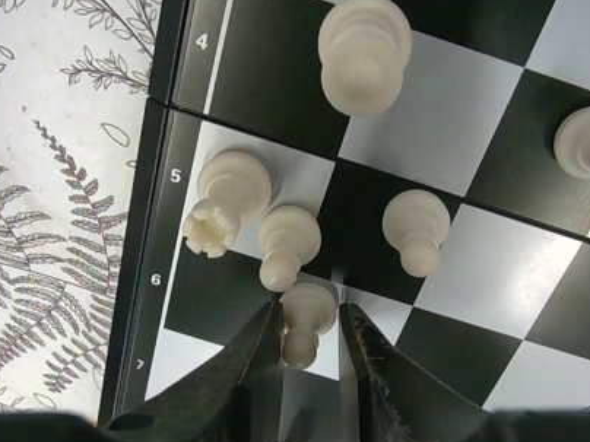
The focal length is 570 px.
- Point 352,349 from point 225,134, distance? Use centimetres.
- It comes to 5.8 cm.
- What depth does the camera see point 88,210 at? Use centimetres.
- Around 16.8 cm.
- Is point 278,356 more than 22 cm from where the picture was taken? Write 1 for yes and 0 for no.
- 0
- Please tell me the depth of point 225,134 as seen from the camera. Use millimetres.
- Roughly 136 mm.
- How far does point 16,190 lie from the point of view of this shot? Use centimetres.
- Maybe 16.8 cm.
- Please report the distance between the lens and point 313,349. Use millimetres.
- Looks like 141 mm.
